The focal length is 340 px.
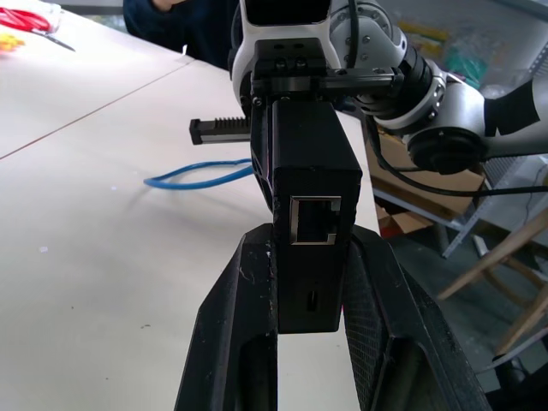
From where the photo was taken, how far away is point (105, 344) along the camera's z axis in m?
0.193

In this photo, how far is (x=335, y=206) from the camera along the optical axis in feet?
0.271

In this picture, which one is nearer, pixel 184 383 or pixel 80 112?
pixel 184 383

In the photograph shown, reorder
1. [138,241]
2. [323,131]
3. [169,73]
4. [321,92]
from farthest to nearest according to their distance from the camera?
[169,73] > [138,241] > [321,92] > [323,131]

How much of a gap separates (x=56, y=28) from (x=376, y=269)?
686 millimetres

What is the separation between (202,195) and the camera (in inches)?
13.05

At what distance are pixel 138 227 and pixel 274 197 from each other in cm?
22.2

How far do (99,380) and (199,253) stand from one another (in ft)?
0.372

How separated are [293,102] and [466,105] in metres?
0.217

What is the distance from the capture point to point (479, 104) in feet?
0.907

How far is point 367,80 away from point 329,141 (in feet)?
0.228

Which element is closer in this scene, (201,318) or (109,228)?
(201,318)

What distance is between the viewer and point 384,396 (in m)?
0.065

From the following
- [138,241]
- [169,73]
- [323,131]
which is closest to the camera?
[323,131]

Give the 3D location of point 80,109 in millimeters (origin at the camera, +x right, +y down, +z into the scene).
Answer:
(-225, -115, 388)

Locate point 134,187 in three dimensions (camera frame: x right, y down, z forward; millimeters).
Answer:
(-130, -19, 312)

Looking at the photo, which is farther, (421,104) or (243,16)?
(421,104)

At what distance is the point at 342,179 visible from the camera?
80 millimetres

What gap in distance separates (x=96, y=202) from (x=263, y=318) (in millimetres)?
266

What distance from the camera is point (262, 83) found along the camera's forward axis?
0.478ft

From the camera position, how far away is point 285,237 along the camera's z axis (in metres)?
0.085

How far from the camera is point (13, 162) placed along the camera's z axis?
0.285 m

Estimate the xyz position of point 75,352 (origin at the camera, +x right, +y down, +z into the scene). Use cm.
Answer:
(-11.0, 8.0, 18.5)
